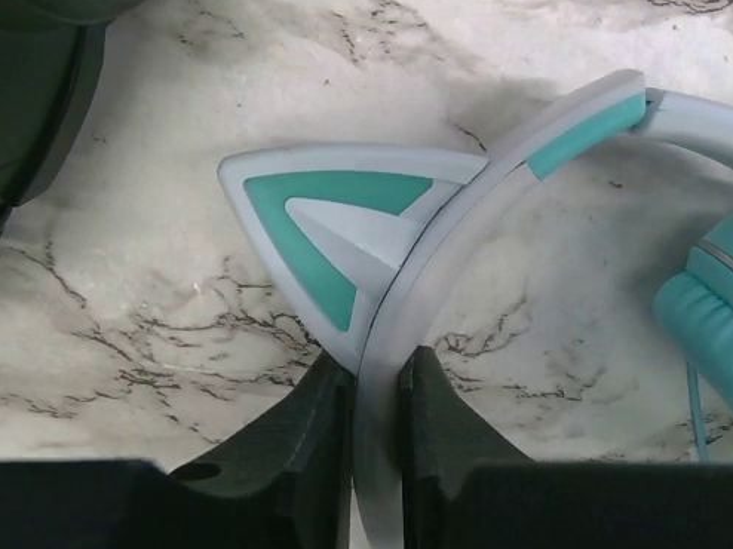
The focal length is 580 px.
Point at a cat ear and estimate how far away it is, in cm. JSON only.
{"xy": [334, 215], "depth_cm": 11.8}
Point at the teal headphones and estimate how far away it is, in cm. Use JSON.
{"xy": [364, 230], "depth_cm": 11.8}
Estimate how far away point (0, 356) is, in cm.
14.3
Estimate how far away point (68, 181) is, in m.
0.133
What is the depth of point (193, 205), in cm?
13.8
